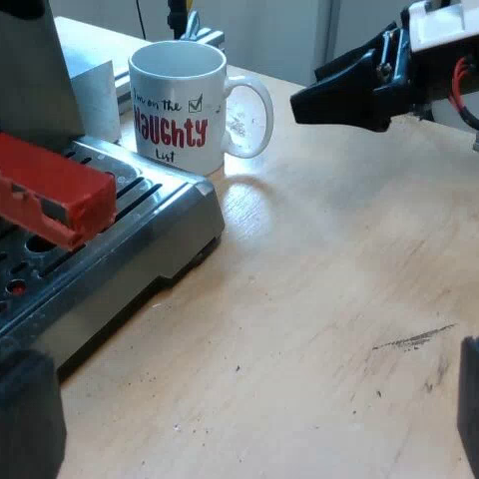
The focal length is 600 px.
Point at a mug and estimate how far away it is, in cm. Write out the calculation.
Pixel: (180, 105)
Endpoints: (157, 42), (224, 158)
Size in pixels = √((224 - 157)² + (158 - 42)²) = 134 px
Actual size ≈ 11.6 cm
Depth = focal length × actual size / size in pixels = 600 × 11.6 / 134 = 51.9 cm
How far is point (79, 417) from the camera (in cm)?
33.6
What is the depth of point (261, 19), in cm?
134.6
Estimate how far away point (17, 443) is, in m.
0.102
